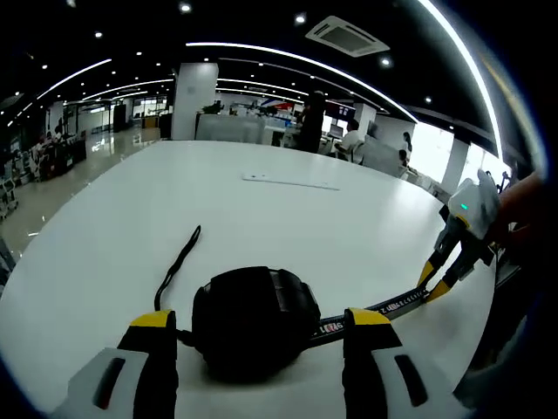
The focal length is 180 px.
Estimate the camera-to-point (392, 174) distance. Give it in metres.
~1.39 m
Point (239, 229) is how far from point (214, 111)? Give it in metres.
~3.87 m
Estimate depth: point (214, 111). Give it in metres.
~3.20 m
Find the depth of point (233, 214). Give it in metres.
~0.31 m
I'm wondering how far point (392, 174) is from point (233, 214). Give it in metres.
~1.67 m
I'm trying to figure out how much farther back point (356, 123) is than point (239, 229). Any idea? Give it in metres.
~2.53 m
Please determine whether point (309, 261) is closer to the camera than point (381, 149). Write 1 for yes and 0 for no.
1
